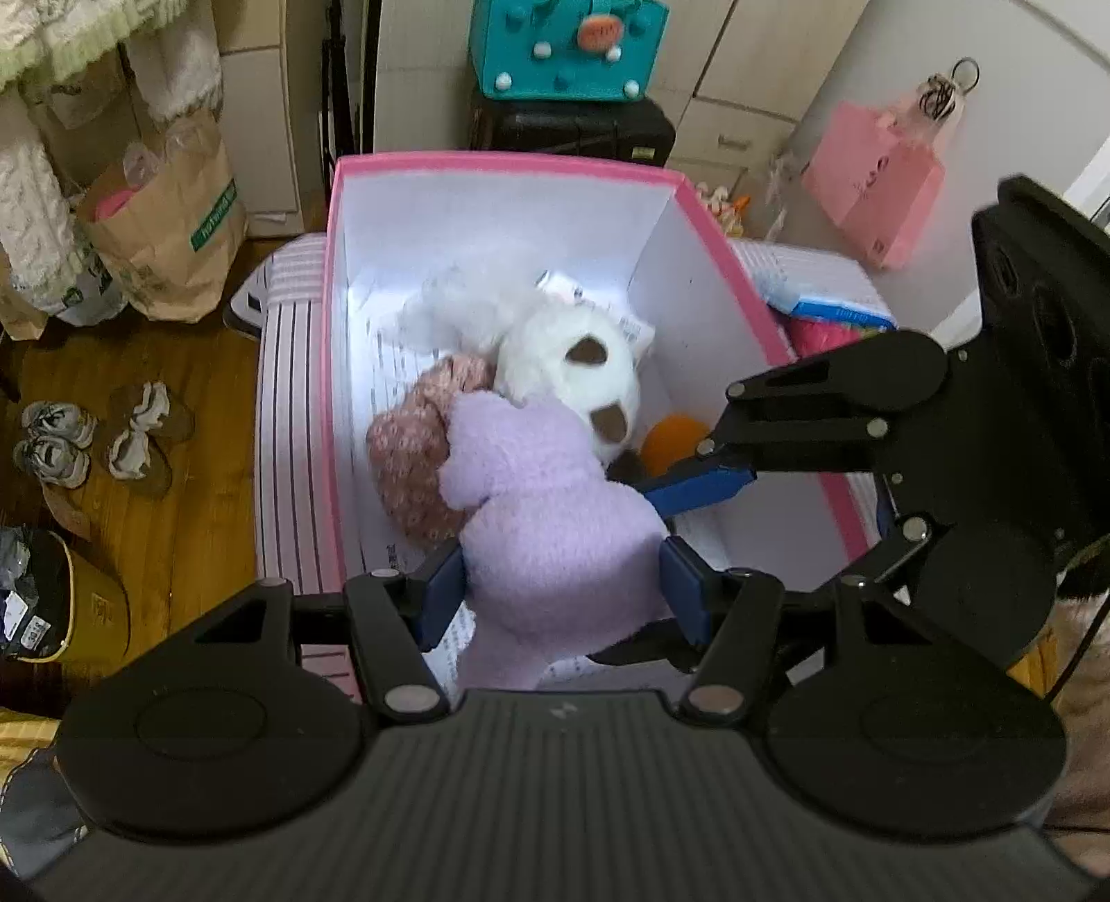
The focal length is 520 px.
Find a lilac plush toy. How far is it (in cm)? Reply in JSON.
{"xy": [547, 526], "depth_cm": 14.5}
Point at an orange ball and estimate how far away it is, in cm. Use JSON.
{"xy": [669, 440], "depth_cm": 28.3}
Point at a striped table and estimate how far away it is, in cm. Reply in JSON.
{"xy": [284, 415], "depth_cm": 26.5}
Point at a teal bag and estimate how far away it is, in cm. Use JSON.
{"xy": [566, 46], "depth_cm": 65.3}
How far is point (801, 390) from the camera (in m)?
0.17
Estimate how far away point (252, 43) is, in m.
0.66
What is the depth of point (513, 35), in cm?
61.3
